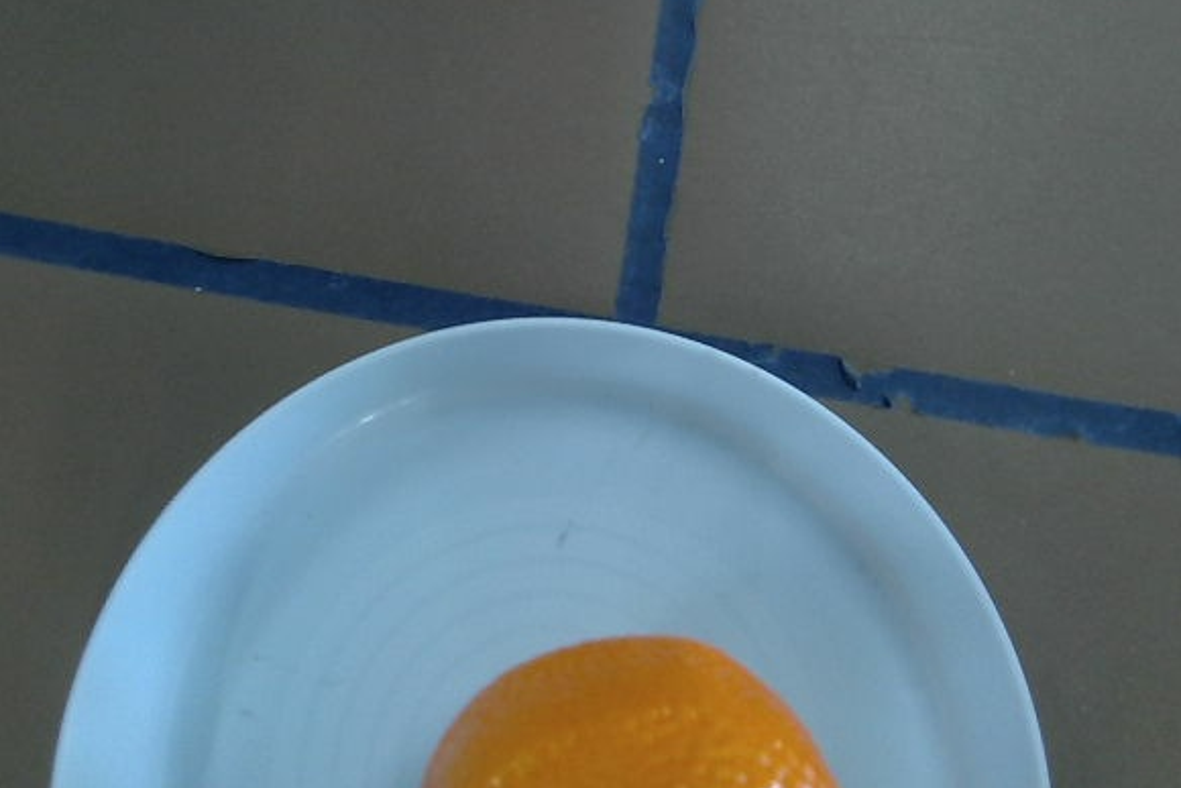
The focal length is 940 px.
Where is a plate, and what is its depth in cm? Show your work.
Position in the image: (408, 514)
Edge pixels: (125, 570), (972, 570)
Size in the image = 972 - 125 = 847 px
Actual size ~ 18.1 cm
Distance from the camera = focal length * actual size / size in the image = 940 * 18.1 / 847 = 20.1 cm
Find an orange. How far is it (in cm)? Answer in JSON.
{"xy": [636, 742], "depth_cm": 13.9}
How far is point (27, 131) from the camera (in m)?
0.235
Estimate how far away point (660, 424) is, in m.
0.210
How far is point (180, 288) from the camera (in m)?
0.228
